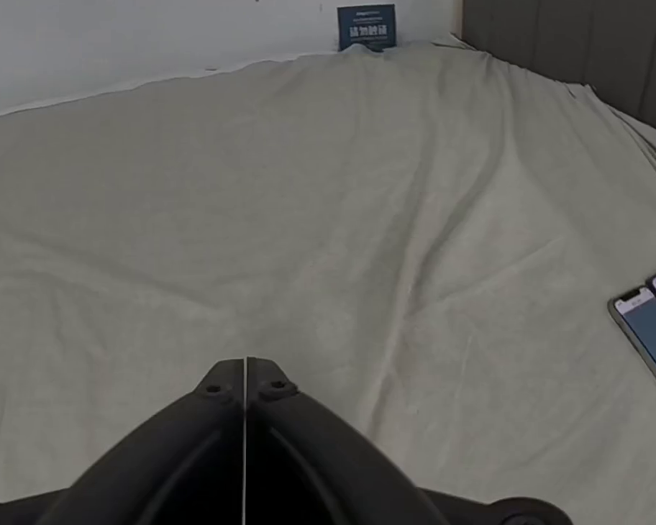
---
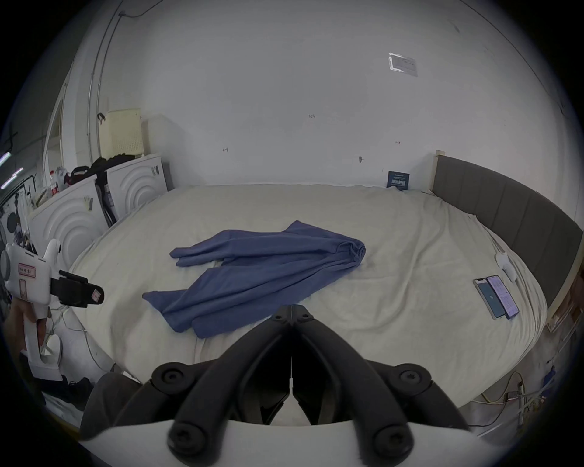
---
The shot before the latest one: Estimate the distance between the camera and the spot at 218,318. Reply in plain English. The distance between the camera and the spot at 218,318 comes out to 34.2 cm.
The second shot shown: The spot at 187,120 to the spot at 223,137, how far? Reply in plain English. The distance separating the spot at 187,120 and the spot at 223,137 is roughly 39.8 cm.
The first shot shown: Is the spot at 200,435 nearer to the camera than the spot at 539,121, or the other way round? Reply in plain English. Of the spot at 539,121 and the spot at 200,435, the one in front from the camera's view is the spot at 200,435.
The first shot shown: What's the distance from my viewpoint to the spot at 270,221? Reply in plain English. The spot at 270,221 is at a depth of 43.7 cm.
